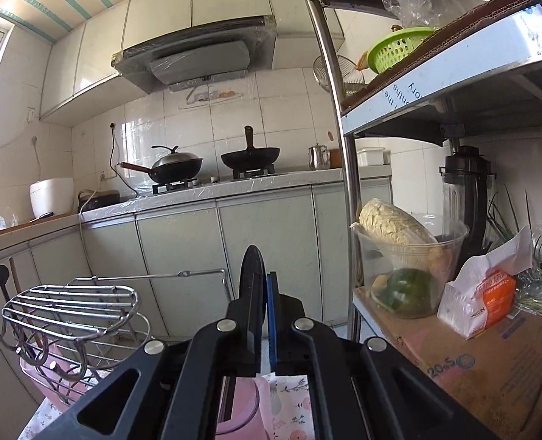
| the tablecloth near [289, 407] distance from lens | 9.3 in |
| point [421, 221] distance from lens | 17.4 in |
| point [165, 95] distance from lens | 53.9 in |
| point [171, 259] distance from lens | 38.4 in |
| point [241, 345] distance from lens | 2.9 in |
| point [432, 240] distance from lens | 15.0 in |
